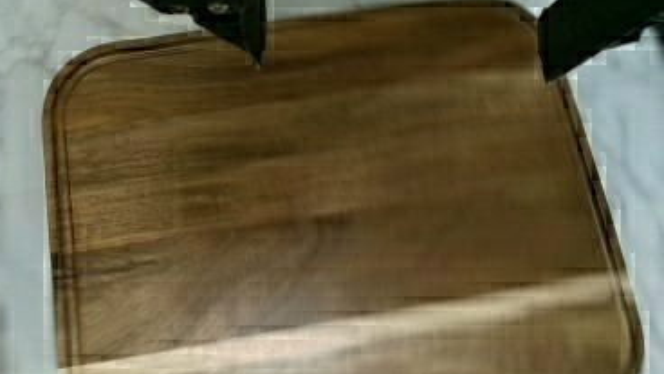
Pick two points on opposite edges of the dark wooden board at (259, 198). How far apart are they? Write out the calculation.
Actual size ≈ 40.0 cm
Edges: (49, 198), (603, 198)
Apparent size = 603 − 49 = 554 px
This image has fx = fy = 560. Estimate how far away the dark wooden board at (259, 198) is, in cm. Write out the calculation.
Distance from the camera = focal length × actual size ÷ apparent size = 560 × 40.0 ÷ 554 = 40.4 cm
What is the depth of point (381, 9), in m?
0.45
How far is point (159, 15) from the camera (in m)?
0.44
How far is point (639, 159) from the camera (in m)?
0.43
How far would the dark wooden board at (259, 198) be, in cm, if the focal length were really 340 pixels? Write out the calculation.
Distance from the camera = focal length × actual size ÷ apparent size = 340 × 40.0 ÷ 554 = 24.5 cm
